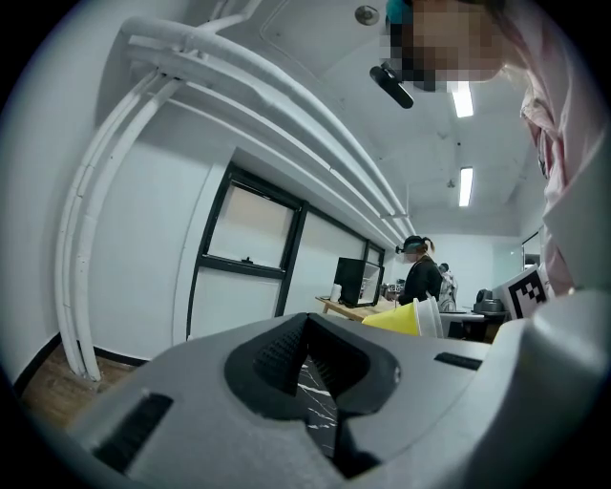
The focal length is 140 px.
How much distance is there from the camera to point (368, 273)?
1513mm

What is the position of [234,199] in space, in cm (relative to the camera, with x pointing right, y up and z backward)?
(-66.3, 41.3, -124.1)

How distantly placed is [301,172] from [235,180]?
62.6cm

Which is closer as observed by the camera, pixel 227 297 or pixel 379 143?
pixel 227 297

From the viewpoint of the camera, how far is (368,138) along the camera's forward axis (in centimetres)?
197.4

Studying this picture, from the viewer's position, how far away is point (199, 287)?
1.047m

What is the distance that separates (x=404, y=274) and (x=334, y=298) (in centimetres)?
343.7

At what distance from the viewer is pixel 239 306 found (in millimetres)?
1279

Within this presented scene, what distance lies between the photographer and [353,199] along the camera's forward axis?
71.03 inches

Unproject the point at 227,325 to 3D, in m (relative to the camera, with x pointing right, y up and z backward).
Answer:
(-0.758, -0.804, -1.202)

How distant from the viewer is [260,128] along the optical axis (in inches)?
38.29

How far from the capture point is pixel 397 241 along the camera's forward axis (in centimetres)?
301.5

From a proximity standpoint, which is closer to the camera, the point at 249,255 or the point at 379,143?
the point at 249,255

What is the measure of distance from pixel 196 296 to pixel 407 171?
3.826m

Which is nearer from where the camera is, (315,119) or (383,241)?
(315,119)

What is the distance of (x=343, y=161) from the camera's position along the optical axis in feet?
3.829

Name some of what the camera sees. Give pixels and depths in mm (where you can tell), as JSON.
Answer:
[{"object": "monitor", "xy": [350, 280], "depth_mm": 1432}, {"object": "person", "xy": [422, 278]}, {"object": "cup", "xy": [406, 316]}]

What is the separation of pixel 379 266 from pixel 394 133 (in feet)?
6.797
